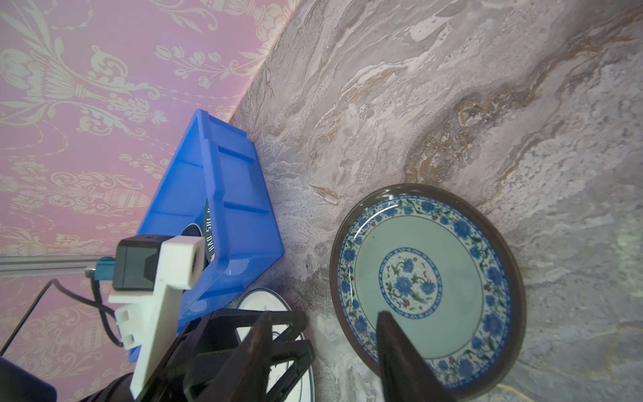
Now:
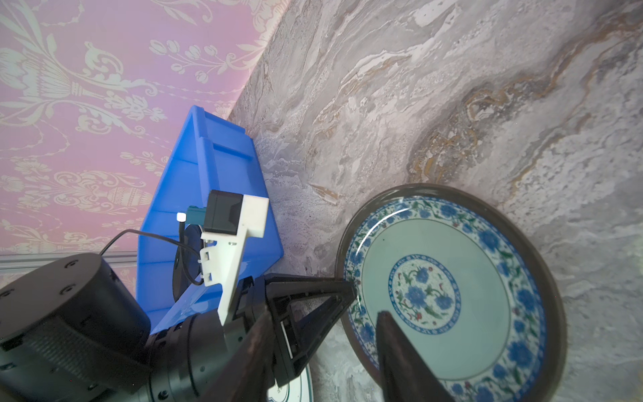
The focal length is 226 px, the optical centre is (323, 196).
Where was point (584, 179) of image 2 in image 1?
[559, 177]
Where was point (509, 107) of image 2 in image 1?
[495, 114]
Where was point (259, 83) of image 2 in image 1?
[260, 90]
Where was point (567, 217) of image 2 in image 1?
[546, 211]
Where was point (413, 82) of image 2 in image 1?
[409, 91]
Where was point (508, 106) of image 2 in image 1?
[494, 113]
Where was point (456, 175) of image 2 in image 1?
[449, 175]
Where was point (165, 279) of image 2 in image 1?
hidden
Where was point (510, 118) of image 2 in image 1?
[496, 124]
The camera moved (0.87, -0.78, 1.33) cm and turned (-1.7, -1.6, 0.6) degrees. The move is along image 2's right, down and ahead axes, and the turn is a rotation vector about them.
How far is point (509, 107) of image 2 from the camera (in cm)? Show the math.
In image 1: (495, 114)
Lens distortion: small
Corrected for the turn = (495, 114) rotated by (1.7, 1.6, -0.6) degrees = (506, 102)
Shift in y = 102 - 107 = -5 px, too small to triangulate
Depth ≈ 15.4 cm
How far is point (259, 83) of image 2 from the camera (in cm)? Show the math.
In image 1: (260, 90)
Lens distortion: small, but non-square pixels can throw off triangulation
Depth ≈ 40.8 cm
